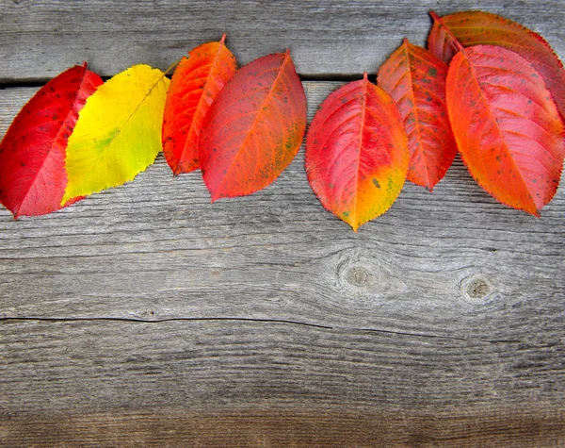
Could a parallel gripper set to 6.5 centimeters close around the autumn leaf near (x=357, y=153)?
yes
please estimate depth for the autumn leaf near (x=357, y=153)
Looks like 25.1 centimeters.
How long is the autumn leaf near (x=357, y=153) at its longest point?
around 7.0 centimeters
